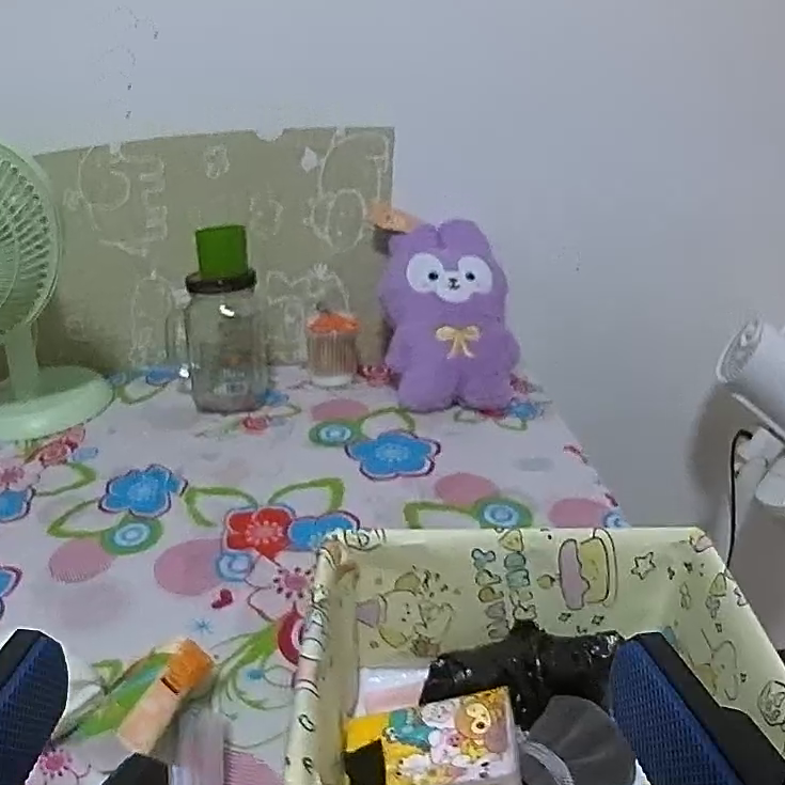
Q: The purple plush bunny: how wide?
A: 4.7 in
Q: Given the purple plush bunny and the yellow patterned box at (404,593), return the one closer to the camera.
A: The yellow patterned box
